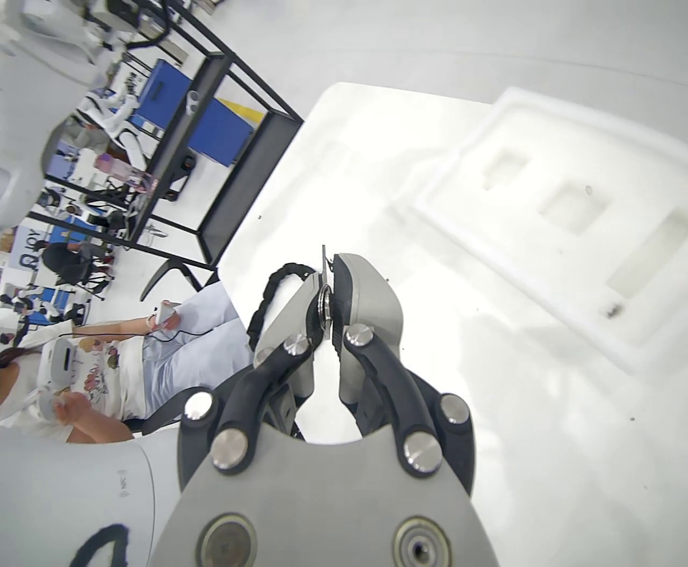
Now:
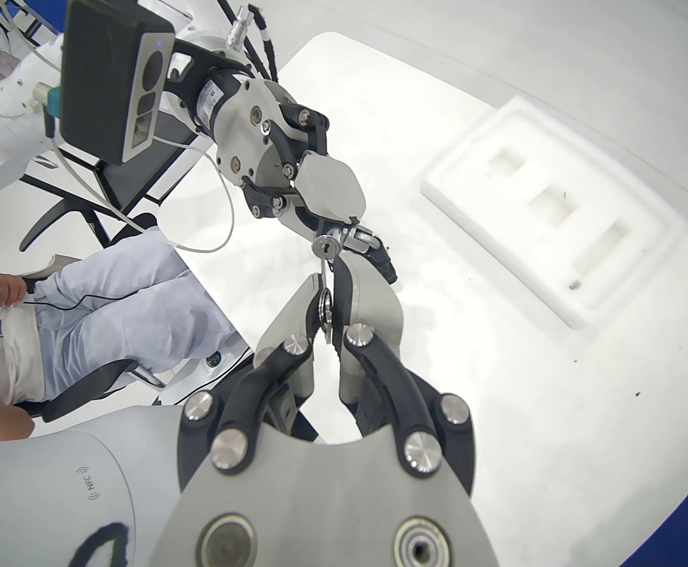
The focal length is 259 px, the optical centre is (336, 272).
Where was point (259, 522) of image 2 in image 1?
on the gripper
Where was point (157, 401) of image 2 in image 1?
hidden
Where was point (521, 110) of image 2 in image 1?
[517, 102]
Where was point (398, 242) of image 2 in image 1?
[398, 274]
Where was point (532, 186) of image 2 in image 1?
[542, 188]
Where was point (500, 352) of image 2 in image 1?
[521, 402]
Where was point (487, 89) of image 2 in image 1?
[545, 78]
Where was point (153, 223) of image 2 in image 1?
hidden
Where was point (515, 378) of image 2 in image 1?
[542, 439]
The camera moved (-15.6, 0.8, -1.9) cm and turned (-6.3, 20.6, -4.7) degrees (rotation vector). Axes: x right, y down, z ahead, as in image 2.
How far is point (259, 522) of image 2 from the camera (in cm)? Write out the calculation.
Match in image 1: it moves with the camera, so can't triangulate
Estimated depth ≈ 4.9 cm
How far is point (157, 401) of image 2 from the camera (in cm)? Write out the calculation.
Match in image 1: hidden, so can't triangulate
Estimated depth ≈ 86.3 cm
